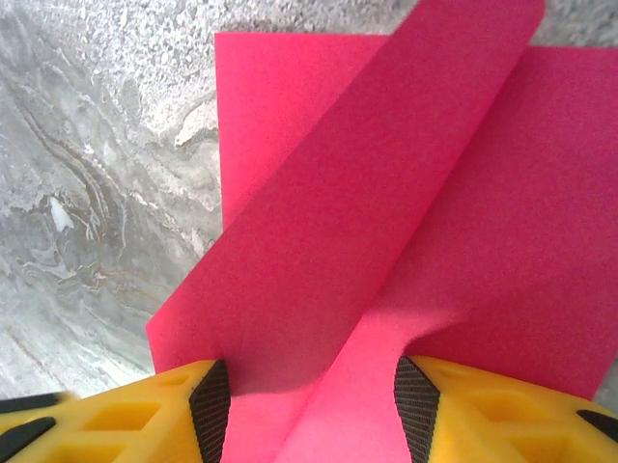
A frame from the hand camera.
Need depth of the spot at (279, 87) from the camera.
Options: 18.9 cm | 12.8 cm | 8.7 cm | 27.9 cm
8.7 cm
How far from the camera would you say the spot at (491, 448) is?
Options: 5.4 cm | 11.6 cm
5.4 cm
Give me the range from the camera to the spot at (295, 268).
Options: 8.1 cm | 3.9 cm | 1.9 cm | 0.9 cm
8.1 cm
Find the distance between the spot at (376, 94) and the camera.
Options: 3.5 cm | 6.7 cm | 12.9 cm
6.7 cm
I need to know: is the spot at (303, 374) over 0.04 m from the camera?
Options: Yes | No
Yes
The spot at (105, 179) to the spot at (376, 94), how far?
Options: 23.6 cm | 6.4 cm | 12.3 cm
12.3 cm
